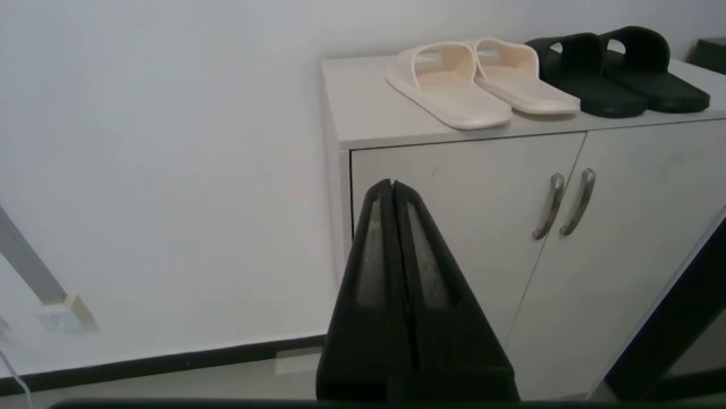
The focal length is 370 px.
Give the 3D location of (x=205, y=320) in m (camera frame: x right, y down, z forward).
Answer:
(-0.277, 0.201, 0.654)

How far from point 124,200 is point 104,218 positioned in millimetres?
43

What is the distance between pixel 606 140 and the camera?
0.969ft

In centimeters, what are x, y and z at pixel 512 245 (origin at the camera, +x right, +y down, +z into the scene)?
(14.2, 3.7, 35.1)

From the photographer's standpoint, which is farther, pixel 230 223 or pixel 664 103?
pixel 230 223

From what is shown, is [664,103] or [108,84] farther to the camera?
[108,84]

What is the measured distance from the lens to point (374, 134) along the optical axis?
256 millimetres

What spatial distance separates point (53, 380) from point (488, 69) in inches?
34.58

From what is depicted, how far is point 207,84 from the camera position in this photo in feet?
1.41

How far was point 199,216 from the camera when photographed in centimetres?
52.8

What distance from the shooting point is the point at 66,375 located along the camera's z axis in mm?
670

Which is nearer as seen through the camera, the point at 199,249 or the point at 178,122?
the point at 178,122

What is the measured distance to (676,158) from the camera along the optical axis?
32.2 centimetres

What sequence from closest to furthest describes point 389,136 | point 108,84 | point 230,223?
point 389,136, point 108,84, point 230,223

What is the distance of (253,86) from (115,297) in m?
0.42

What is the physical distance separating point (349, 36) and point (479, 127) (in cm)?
24.2

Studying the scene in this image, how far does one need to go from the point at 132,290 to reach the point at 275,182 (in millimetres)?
305

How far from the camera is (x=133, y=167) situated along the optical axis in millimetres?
472

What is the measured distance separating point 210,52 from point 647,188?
1.522ft

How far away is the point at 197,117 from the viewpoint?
1.477 ft

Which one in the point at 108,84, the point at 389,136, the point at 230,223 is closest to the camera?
the point at 389,136

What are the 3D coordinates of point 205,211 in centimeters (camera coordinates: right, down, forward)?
(-22.2, 0.6, 52.6)

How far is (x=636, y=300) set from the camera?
0.45 m
